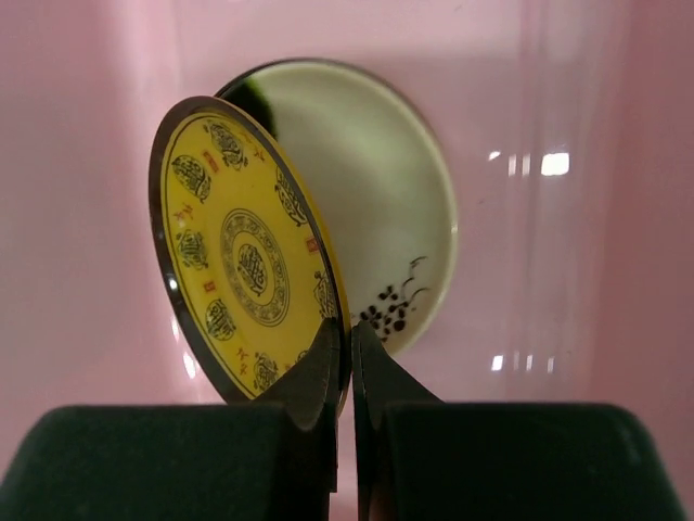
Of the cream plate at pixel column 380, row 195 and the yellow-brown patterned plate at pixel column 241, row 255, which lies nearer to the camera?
The yellow-brown patterned plate
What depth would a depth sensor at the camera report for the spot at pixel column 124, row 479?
3.1 centimetres
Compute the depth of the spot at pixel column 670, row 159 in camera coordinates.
18.6 centimetres
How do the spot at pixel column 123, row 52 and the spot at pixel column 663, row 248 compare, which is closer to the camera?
The spot at pixel column 663, row 248
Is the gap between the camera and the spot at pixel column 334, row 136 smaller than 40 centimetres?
Yep
